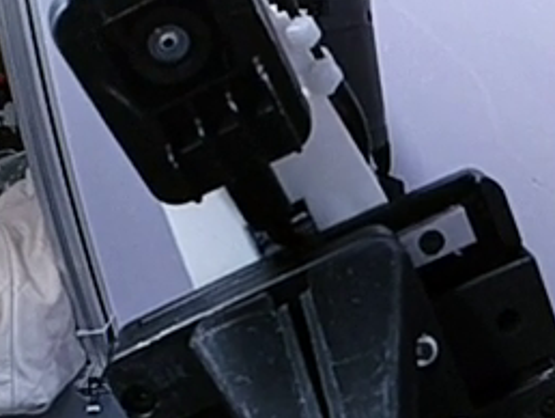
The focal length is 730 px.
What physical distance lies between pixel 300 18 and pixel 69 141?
1.857ft

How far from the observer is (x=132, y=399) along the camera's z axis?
15.9 cm

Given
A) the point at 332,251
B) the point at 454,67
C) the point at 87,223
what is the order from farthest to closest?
1. the point at 87,223
2. the point at 454,67
3. the point at 332,251

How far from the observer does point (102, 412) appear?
686mm

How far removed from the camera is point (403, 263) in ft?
0.46

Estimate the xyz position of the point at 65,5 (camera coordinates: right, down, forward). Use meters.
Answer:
(-0.037, -0.035, 0.121)

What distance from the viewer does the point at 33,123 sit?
667 mm

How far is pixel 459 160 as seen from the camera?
0.63m

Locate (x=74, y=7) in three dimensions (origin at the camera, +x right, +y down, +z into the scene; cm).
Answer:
(-3.5, -3.5, 12.0)

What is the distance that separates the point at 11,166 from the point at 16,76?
0.43 meters

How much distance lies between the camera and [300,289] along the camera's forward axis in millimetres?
149

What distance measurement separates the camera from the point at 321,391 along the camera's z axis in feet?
0.40

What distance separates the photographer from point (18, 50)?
639 mm

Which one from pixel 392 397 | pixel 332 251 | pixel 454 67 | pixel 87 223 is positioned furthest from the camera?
pixel 87 223

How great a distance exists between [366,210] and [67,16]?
8.5 cm

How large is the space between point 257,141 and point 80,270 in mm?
614

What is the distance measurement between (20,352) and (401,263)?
604 mm

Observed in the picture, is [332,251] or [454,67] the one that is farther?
[454,67]

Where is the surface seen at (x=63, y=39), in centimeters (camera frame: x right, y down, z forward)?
(-3.8, -3.0, 12.3)

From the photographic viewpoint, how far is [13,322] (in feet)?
2.19

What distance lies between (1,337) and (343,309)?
60.8 cm

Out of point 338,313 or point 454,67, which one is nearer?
point 338,313
